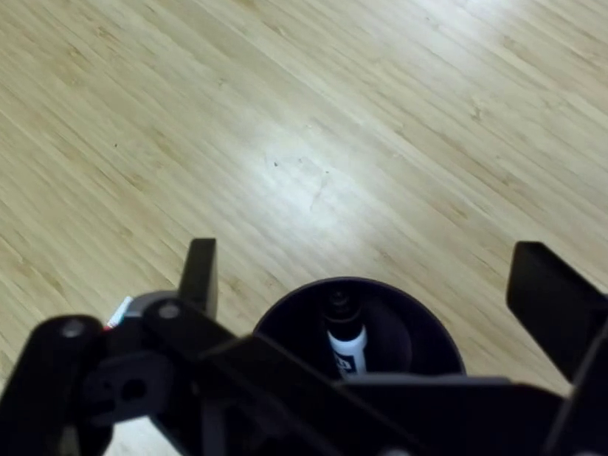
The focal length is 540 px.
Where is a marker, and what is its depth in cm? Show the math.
Location: (342, 309)
Edge pixels: (328, 336), (364, 328)
Apparent size = √((364 - 328)² + (336 - 328)²) = 37 px
Real size ≈ 1.6 cm
Distance = focal length × real size / apparent size = 540 × 1.6 / 37 = 23.4 cm
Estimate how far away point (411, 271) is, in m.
0.329
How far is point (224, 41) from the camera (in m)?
0.370
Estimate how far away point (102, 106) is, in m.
0.380
